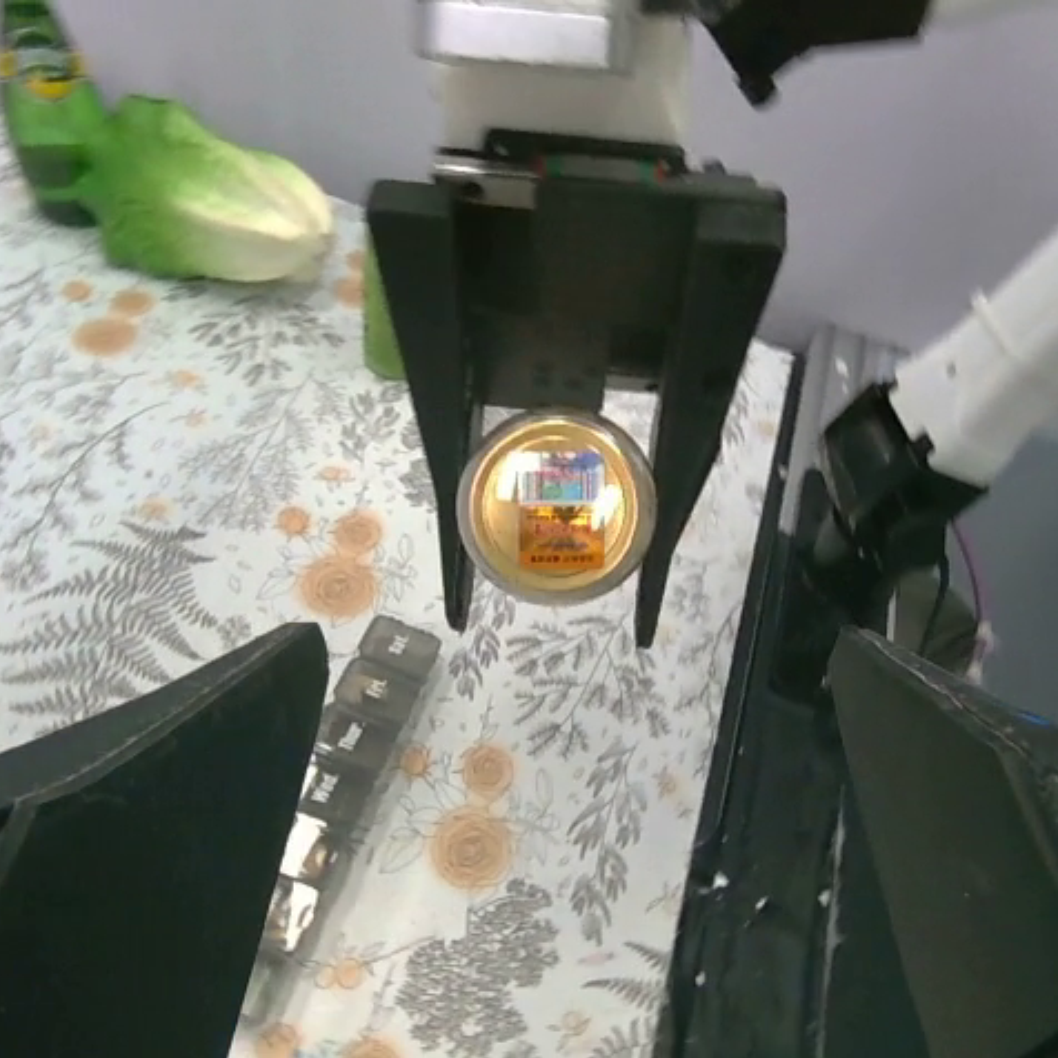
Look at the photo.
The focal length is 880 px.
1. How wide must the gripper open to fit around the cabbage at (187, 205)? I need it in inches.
3.8 inches
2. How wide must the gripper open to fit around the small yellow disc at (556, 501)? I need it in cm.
4.2 centimeters
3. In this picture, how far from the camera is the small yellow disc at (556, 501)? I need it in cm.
18.6 centimeters
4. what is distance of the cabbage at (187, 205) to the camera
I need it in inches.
23.1 inches
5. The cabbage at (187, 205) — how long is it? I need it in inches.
7.0 inches
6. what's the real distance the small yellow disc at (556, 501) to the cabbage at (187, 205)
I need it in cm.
52.8 centimeters
